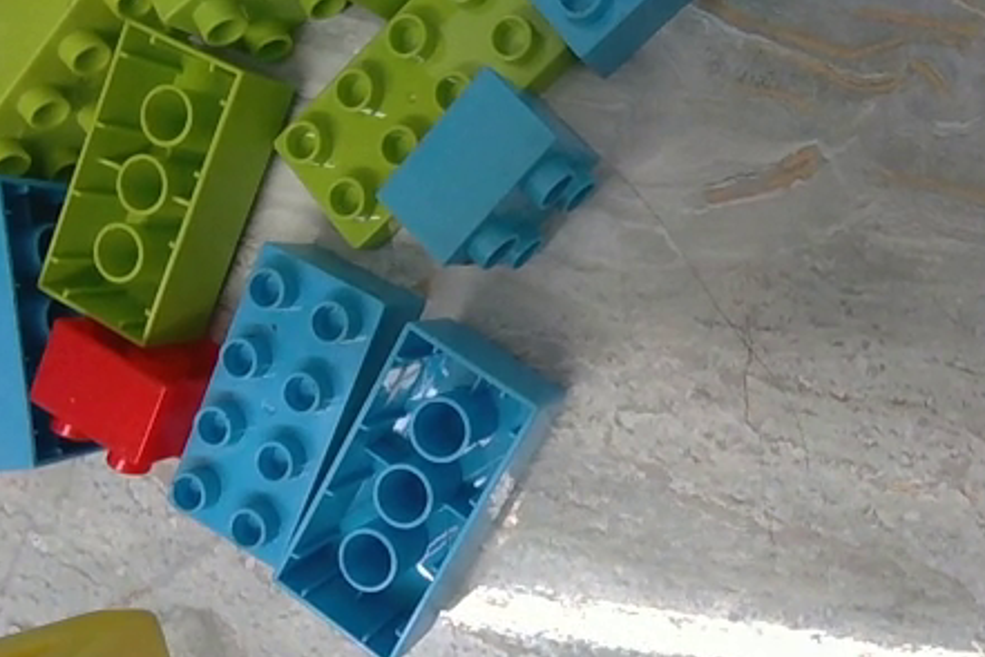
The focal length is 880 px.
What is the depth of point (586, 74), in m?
0.183
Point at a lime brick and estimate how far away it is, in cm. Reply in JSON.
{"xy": [179, 139], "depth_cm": 18.2}
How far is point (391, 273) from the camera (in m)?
0.196
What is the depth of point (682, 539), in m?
0.183
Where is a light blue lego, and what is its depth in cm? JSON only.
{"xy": [313, 329], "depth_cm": 17.5}
